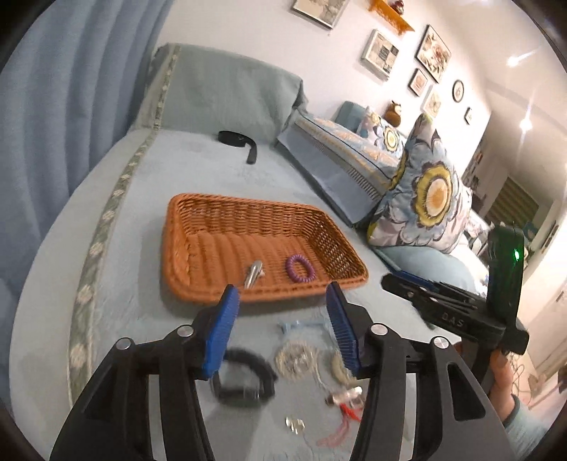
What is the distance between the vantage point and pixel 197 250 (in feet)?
1.012

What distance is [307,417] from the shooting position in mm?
180

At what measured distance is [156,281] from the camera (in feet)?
0.829

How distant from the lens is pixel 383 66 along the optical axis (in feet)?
3.664

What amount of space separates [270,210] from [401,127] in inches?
72.64

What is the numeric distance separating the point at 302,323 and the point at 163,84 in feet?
3.606

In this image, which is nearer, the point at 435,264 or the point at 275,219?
the point at 275,219

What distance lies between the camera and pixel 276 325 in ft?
0.892

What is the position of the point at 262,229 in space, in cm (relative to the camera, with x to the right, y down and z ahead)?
(-3.7, -0.9, 39.5)

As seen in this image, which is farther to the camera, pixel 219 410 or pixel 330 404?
pixel 330 404

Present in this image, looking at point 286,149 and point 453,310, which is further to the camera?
point 286,149

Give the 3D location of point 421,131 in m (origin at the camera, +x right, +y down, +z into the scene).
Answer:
(0.353, -0.265, 0.430)

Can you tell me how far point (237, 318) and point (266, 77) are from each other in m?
1.124

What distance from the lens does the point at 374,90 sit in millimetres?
1272

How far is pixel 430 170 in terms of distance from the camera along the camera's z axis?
1.452 feet

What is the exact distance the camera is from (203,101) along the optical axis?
84.8 cm

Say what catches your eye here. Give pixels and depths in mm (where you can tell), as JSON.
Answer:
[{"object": "black strap", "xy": [237, 139], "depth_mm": 915}, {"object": "pale blue bed", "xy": [149, 198], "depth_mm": 381}, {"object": "wicker basket", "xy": [184, 248]}]

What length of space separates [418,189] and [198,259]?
1.689 feet
